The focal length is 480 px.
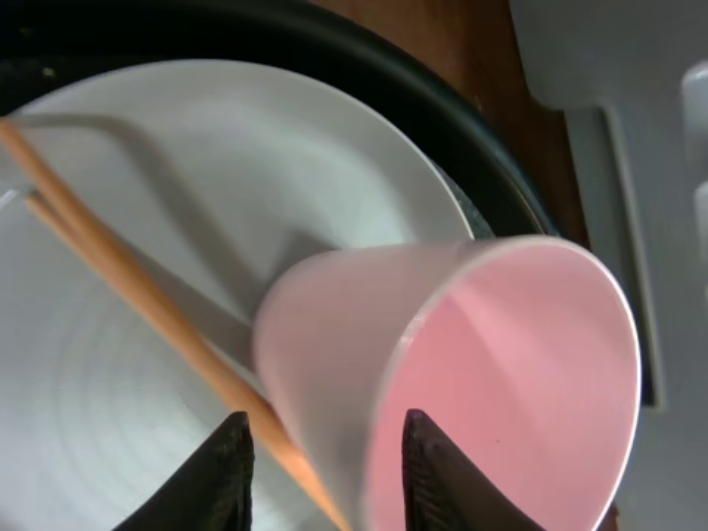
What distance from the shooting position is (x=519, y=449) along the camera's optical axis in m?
0.124

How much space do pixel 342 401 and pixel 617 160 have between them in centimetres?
17.0

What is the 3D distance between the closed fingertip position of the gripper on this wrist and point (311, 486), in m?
0.063

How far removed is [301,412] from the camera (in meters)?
0.102

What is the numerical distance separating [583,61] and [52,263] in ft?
0.652

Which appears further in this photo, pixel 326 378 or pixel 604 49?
pixel 604 49

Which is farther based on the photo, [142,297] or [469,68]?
[469,68]

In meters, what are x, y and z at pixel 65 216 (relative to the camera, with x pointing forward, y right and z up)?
(0.108, -0.067, 0.012)

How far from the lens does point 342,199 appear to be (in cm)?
16.5

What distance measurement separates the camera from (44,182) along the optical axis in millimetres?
104

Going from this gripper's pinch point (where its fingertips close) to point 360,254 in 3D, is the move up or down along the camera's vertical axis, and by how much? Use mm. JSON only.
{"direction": "up", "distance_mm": 37}

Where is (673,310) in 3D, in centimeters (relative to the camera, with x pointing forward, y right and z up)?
(20.6, 13.4, -1.9)

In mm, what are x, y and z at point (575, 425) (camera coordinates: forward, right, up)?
(118, 54, -39)

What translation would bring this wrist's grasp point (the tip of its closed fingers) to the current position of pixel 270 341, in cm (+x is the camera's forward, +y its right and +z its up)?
(3.7, -1.8, 1.3)

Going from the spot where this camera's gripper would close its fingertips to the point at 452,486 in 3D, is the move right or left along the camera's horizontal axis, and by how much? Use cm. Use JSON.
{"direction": "right", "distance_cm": 1.9}

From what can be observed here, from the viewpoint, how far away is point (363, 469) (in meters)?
0.074

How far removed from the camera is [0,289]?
0.389 ft

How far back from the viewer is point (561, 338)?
0.117 metres

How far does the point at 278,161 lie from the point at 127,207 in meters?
0.047

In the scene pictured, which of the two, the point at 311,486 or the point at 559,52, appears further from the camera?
the point at 559,52

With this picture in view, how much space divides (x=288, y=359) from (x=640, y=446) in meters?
0.222

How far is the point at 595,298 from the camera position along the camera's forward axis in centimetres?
10.7

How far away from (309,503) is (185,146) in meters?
0.130

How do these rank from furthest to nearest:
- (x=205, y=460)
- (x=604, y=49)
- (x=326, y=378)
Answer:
(x=604, y=49), (x=326, y=378), (x=205, y=460)

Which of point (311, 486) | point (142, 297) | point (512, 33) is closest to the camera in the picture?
point (142, 297)

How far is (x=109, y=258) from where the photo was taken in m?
0.113

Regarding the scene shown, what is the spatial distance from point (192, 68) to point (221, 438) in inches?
3.70
